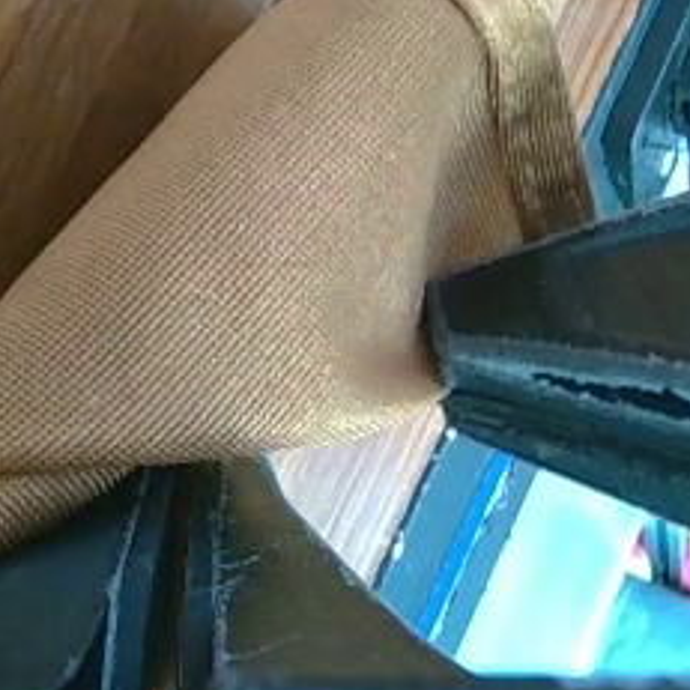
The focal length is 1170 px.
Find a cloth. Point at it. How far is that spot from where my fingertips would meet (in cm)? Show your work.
Where the fingertips would meet: at (190, 411), depth ~ 14.8 cm
Cloth: at (377, 141), depth ~ 10.6 cm
Forward = object depth - fingertip depth = 10.6 - 14.8 = -4.2 cm
Right of the fingertips ~ 1.9 cm
Down from the fingertips ~ -3.1 cm
Straight-line distance = sqrt(forward**2 + right**2 + down**2) = sqrt((-4.2)**2 + 1.9**2 + (-3.1)**2) = 5.6 cm
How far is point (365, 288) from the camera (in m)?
0.10
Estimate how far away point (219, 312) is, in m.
0.10
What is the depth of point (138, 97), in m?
0.14
